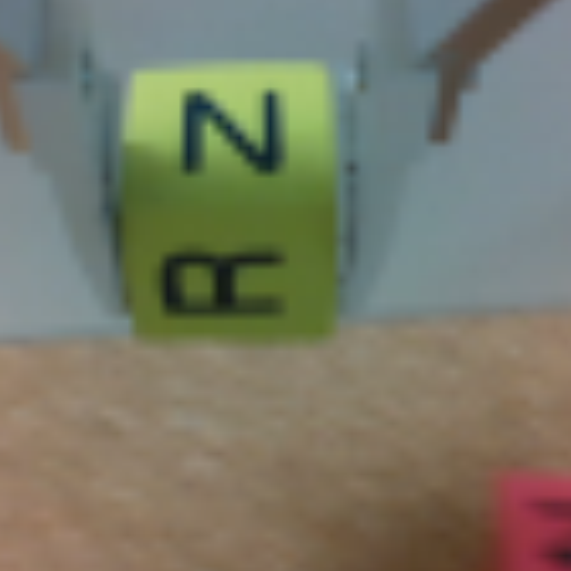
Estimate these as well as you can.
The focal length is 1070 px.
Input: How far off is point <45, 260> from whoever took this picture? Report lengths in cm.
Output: 30
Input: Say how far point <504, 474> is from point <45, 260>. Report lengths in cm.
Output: 14
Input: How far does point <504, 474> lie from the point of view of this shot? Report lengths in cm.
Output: 27
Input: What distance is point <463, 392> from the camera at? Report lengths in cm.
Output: 29
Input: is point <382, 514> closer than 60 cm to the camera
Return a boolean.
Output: True
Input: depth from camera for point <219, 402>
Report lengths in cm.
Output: 29
